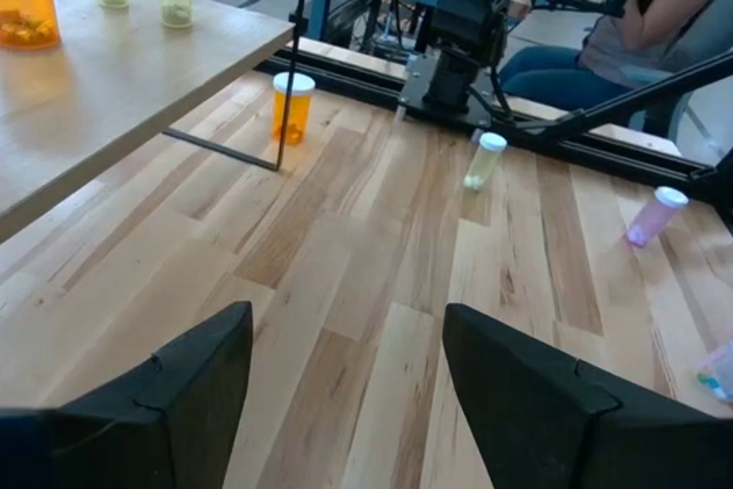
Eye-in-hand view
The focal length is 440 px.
Dragging the small yellowish bottle at (493, 143) to the right in the image: away from the centre or toward the centre?
1. toward the centre 2. away from the centre
2
If the small yellowish bottle at (493, 143) drifted to the right in the image, would it gain clearance from the orange bottle at (19, 21)?
1. yes 2. no
1
If a depth map placed the orange bottle at (19, 21) at the distance where the small yellowish bottle at (493, 143) really is, would the mapped distance for the orange bottle at (19, 21) be too low or too high?
1. too high 2. too low
1
